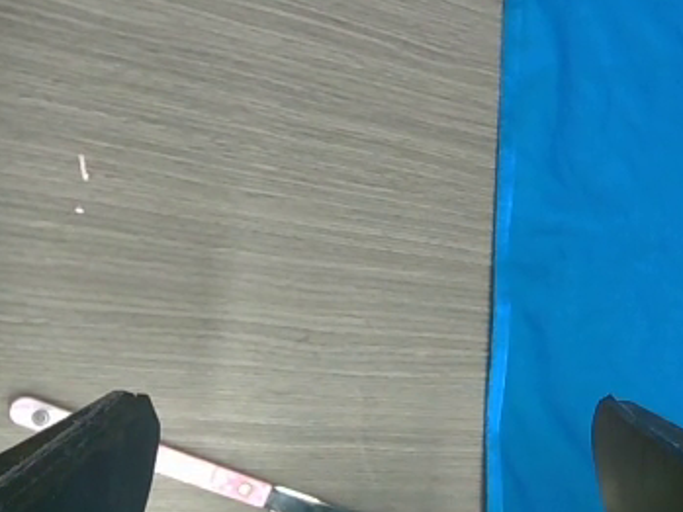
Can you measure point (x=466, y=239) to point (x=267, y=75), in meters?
about 0.128 meters
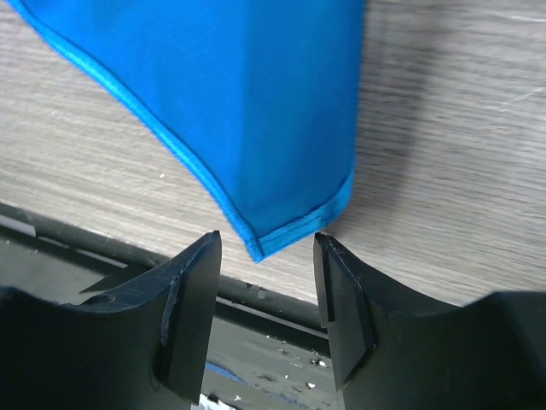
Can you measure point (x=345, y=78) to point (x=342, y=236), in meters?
about 0.069 meters
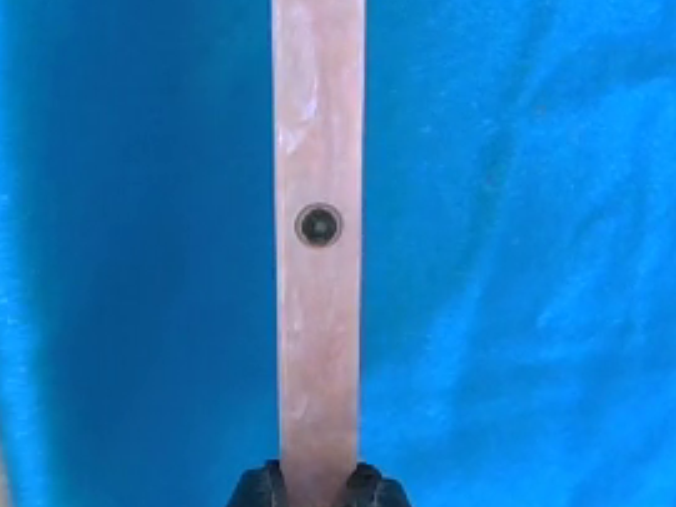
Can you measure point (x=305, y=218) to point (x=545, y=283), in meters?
about 0.061 meters
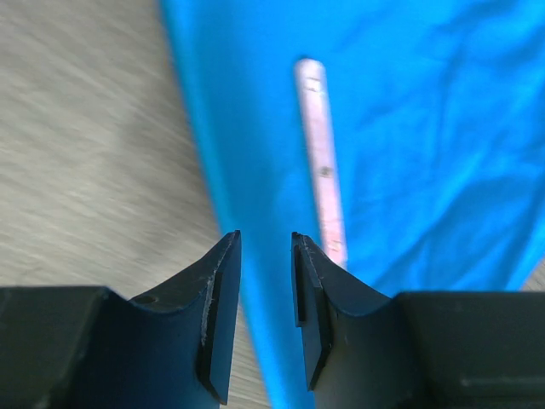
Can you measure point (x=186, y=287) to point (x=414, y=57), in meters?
about 0.180 meters
